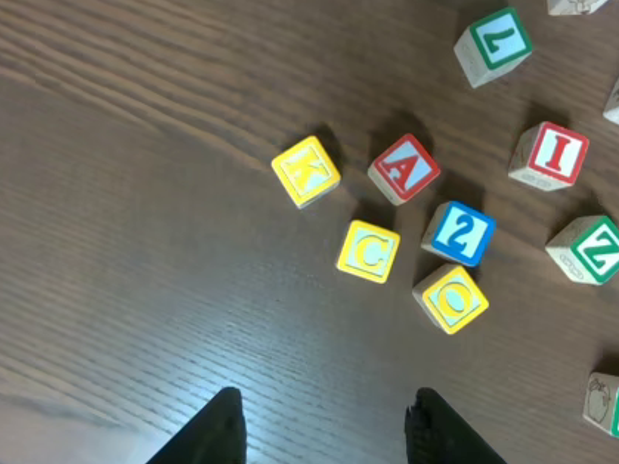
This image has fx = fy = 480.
Input: Starting above the green-faced cube at pixel (494,46), does the gripper need to move right in the image to reach the yellow block at pixel (305,169)?
Output: No.
Input: Sweeping a sheet leftward across the whole view, which ends up covered last: the green-faced cube at pixel (494,46) or the yellow block at pixel (305,169)?
Output: The yellow block.
